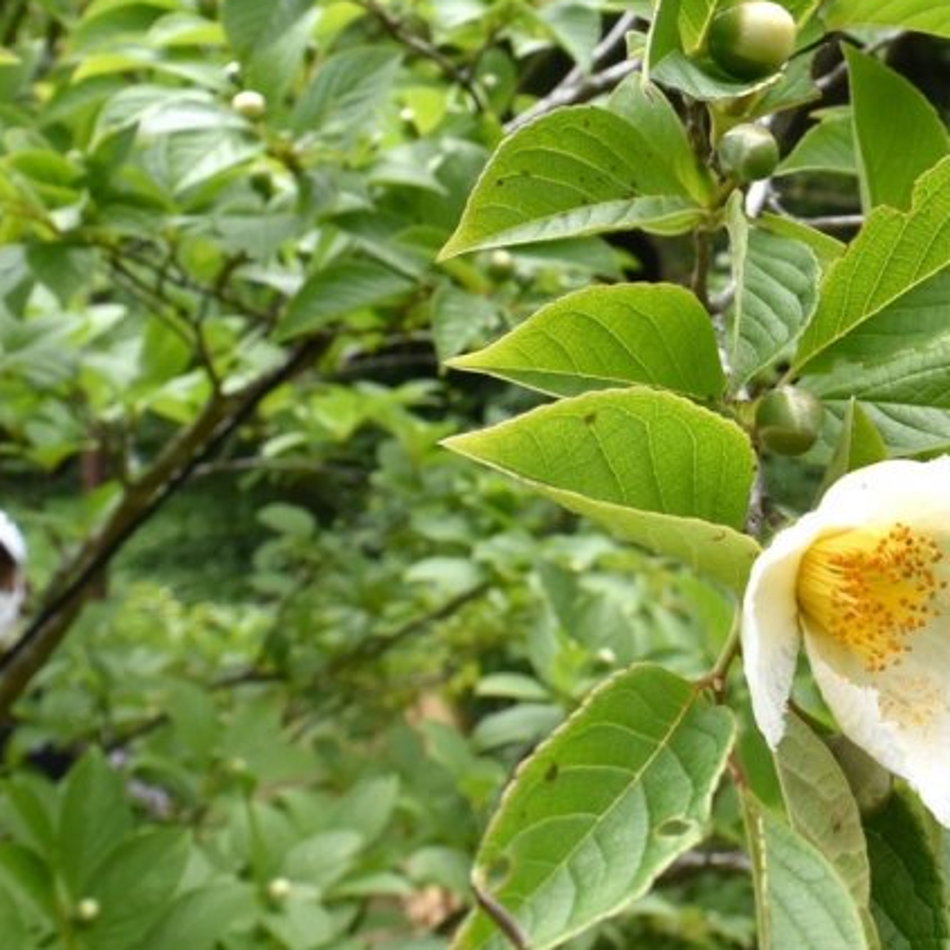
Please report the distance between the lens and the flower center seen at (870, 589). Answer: 39.1 centimeters
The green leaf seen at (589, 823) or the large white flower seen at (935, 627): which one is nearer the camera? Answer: the green leaf
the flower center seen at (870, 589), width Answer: 2.4 centimeters
